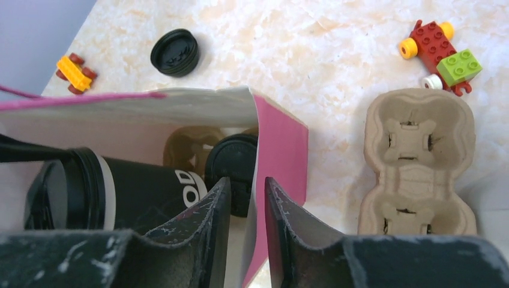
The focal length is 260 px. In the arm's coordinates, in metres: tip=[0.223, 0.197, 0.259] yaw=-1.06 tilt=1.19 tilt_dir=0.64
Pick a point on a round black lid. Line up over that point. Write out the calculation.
Round black lid: pixel (175, 50)
Spot straight below the gripper: (302, 208)
Error right in the picture ~ -0.223 m
Error up in the picture ~ 0.296 m
Picture right, in the arm's axes = (cos(yaw), sin(yaw)) = (cos(-1.06), sin(-1.06)) = (0.489, -0.872)
Picture up, in the arm's axes = (-sin(yaw), cos(yaw)) = (0.872, 0.489)
Move = error right * picture right + error up * picture up = -0.223 * (0.489, -0.872) + 0.296 * (0.872, 0.489) = (0.149, 0.339) m
New position = tip + move = (0.223, 0.197) + (0.149, 0.339) = (0.372, 0.536) m
Length of the move = sqrt(0.149**2 + 0.339**2) = 0.370 m
Lined up already (within 0.02 m)? 0.370 >= 0.02, so no
